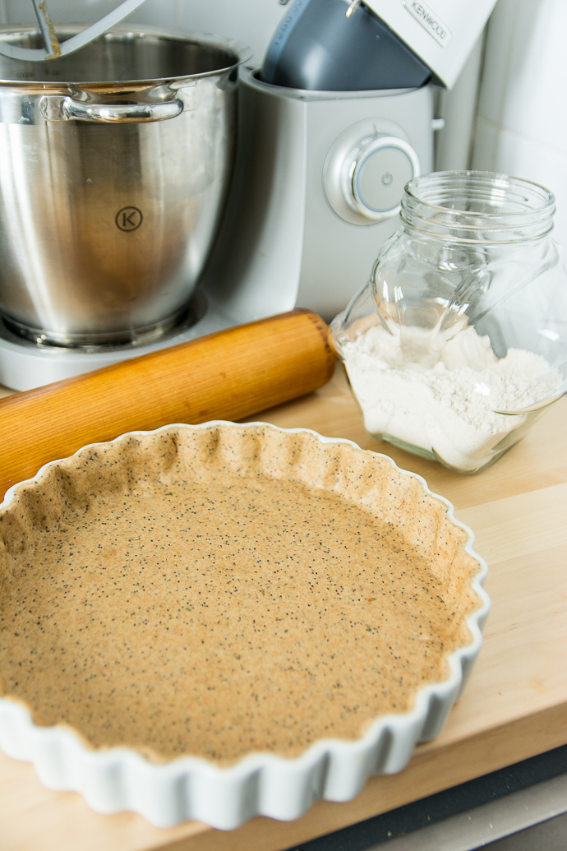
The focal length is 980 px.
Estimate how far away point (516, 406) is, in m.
0.62
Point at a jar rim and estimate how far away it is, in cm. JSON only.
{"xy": [478, 205], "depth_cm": 70.1}
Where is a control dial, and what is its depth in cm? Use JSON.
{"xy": [368, 174], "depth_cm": 73.0}
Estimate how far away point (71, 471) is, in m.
0.59
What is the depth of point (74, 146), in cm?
62.5
